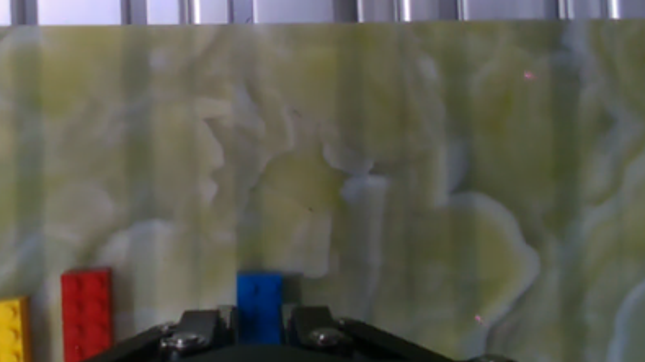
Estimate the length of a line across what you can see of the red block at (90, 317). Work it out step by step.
Physical size ≈ 1.7 cm
Opposite edges: (62, 317), (111, 317)
Apparent size = 111 - 62 = 49 px
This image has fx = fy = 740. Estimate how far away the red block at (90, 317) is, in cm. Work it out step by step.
Distance = focal length × physical size / apparent size = 740 × 1.7 / 49 = 25.7 cm
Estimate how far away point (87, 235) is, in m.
0.270
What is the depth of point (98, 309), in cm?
25.8
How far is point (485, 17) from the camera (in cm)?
28.0
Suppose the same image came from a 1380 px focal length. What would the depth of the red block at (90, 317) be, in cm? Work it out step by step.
Distance = focal length × physical size / apparent size = 1380 × 1.7 / 49 = 47.9 cm
